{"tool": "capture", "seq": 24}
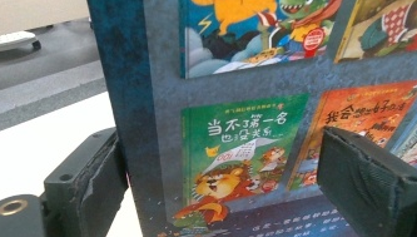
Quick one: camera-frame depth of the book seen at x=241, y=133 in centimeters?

8.8 centimeters

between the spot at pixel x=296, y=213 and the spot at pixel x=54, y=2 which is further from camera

the spot at pixel x=54, y=2

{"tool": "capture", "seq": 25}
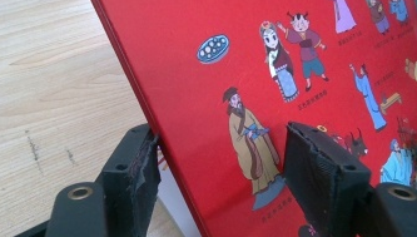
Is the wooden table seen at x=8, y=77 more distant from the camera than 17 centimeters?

yes

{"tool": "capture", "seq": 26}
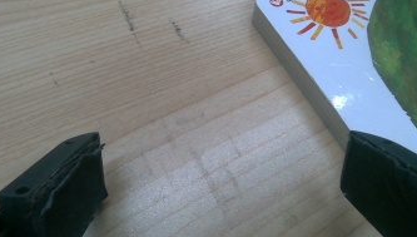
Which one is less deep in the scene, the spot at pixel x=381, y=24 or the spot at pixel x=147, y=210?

the spot at pixel x=147, y=210

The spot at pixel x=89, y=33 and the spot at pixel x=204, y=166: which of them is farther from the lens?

the spot at pixel x=89, y=33

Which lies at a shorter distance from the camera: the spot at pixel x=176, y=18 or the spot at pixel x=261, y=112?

the spot at pixel x=261, y=112

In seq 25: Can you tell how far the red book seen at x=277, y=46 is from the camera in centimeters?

10.3 centimeters

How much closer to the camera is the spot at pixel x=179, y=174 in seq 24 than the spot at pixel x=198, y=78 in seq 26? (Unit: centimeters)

3.6 centimeters

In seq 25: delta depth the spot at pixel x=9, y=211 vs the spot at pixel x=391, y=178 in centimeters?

2.6 centimeters

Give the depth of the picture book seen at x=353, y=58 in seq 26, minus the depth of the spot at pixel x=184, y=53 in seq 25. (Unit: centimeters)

3.9 centimeters

